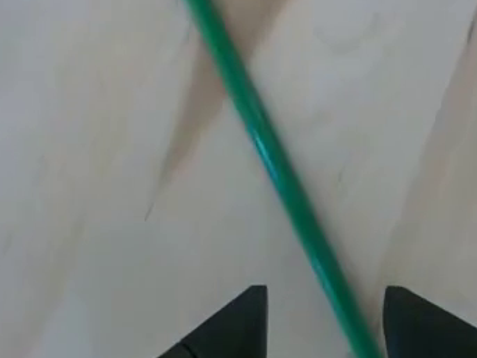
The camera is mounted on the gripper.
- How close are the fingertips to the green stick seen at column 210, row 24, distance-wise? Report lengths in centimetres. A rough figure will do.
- Approximately 9 cm.
